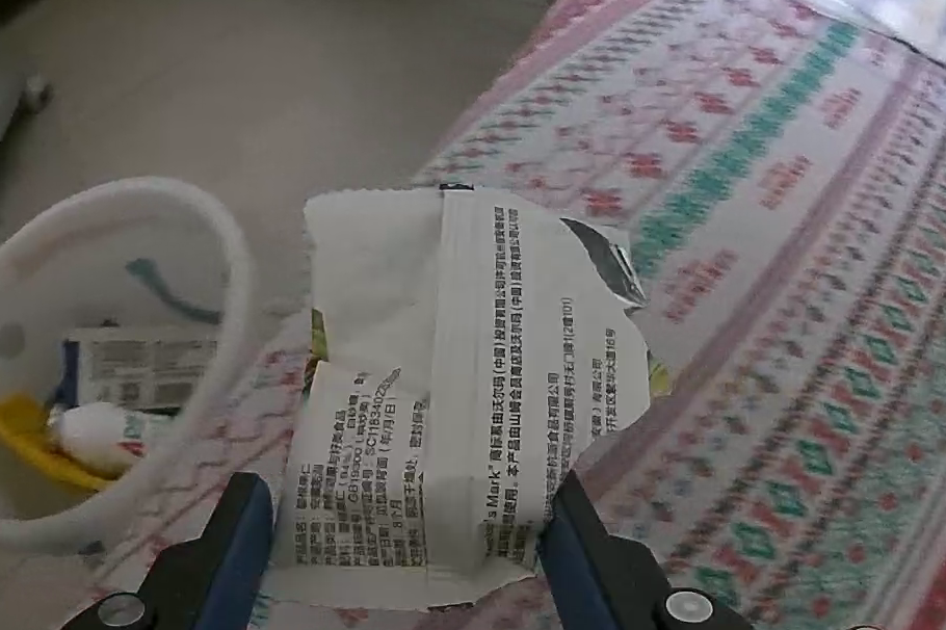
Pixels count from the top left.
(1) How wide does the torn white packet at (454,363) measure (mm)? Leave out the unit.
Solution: 61
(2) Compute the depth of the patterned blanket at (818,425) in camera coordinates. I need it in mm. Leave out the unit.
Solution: 173
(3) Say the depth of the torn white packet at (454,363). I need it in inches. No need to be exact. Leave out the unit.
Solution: 4
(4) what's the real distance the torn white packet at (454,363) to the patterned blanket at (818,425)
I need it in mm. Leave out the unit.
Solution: 140
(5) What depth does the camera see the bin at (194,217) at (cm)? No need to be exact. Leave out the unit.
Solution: 28
